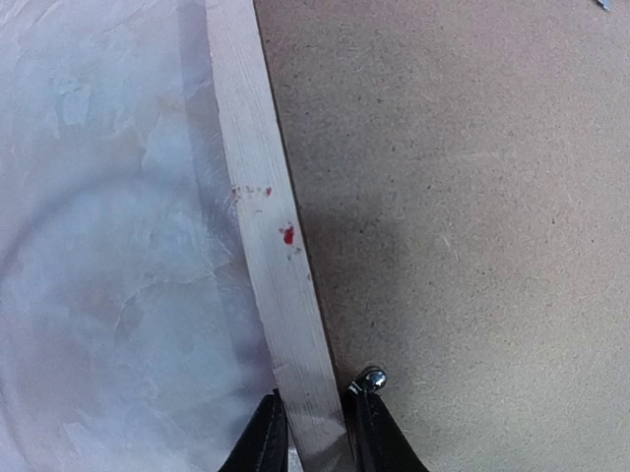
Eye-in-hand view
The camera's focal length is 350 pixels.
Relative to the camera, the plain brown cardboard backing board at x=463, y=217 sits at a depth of 10 cm.
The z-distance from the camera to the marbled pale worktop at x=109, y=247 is 10 cm.
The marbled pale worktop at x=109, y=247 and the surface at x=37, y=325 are 5 cm apart.
